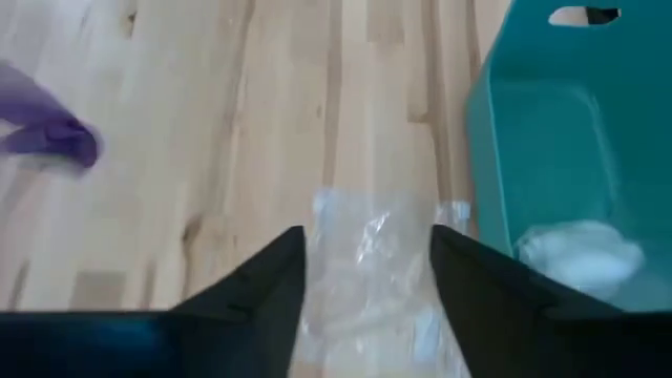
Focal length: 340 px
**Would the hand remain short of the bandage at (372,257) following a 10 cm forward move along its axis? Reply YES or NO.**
YES

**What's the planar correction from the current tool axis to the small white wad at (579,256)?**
18.2 cm right, 8.9 cm down

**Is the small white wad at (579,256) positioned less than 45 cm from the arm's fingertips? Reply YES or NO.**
YES

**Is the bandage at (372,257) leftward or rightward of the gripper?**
Right

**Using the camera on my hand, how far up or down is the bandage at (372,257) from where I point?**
12.0 cm down

